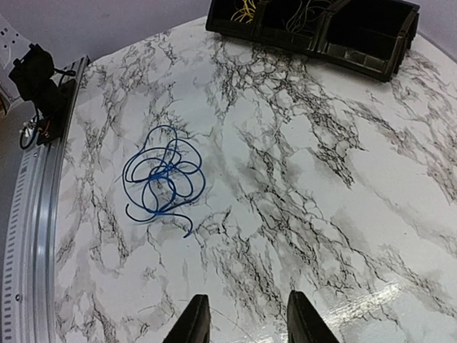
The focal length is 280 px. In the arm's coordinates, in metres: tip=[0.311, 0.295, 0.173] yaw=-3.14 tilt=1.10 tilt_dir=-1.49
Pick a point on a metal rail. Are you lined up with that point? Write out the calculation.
Metal rail: pixel (28, 284)
Spot straight below the gripper: (276, 329)
Offset right in the image ≈ -0.336 m
Offset up in the image ≈ 0.025 m
Image right, in the arm's axes = (cos(yaw), sin(yaw)) = (cos(-3.14), sin(-3.14)) = (-1.000, -0.002)
Image up, in the arm's axes = (-sin(yaw), cos(yaw)) = (0.002, -1.000)
Move = offset right × image right + offset up × image up = -0.336 × (-1.000, -0.002) + 0.025 × (0.002, -1.000) = (0.336, -0.024) m
New position = tip + move = (0.311, 0.295) + (0.336, -0.024) = (0.647, 0.271) m
Length of the move = √(0.336² + (-0.024)²) = 0.337 m
Lined up (within 0.02 m)? 0.337 ≥ 0.02, so no
